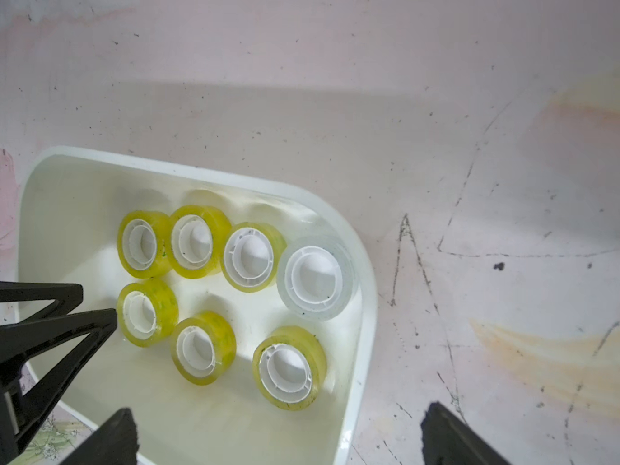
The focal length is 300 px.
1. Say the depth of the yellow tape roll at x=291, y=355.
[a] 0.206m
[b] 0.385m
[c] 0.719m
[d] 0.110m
[a]
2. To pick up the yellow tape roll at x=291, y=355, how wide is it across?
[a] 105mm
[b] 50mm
[b]
